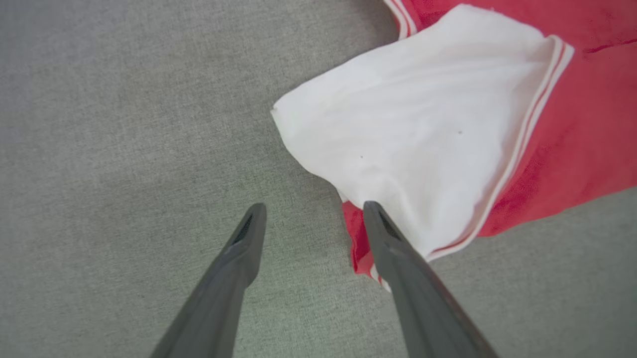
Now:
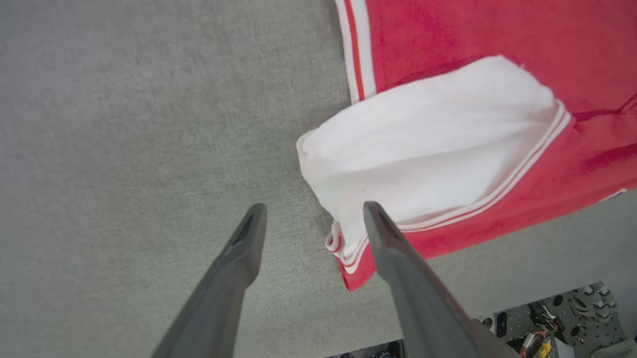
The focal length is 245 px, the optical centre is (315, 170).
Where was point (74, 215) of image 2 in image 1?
[125, 326]
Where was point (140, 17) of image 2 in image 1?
[196, 139]
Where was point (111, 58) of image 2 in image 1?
[169, 176]
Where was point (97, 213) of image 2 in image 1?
[147, 324]
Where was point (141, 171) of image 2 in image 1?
[192, 282]
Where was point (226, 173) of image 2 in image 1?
[275, 281]
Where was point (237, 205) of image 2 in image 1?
[285, 313]
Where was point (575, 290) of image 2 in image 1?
out of view
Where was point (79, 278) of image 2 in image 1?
out of view
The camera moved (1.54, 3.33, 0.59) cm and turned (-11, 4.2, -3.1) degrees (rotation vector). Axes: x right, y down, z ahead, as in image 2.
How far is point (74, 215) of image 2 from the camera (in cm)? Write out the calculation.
In image 1: (125, 326)
Lens distortion: too large to triangulate
Depth by eye ≈ 14.3 cm
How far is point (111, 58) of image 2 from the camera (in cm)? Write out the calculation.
In image 1: (169, 176)
Lens distortion: small
With the camera's turn undone = (169, 176) rotated by (11, -4.2, 3.1) degrees = (142, 119)
Parallax in y = 119 - 58 = 61 px
Pixels from centre = 119 - 170 = -51 px
Depth = (focal length * move down - pixels from centre * move ahead) / parallax = (245 * 3.33 - (-51) * 0.59) / 61 = (815.85 - (-30.09)) / 61 = 845.94 / 61 = 13.9 cm
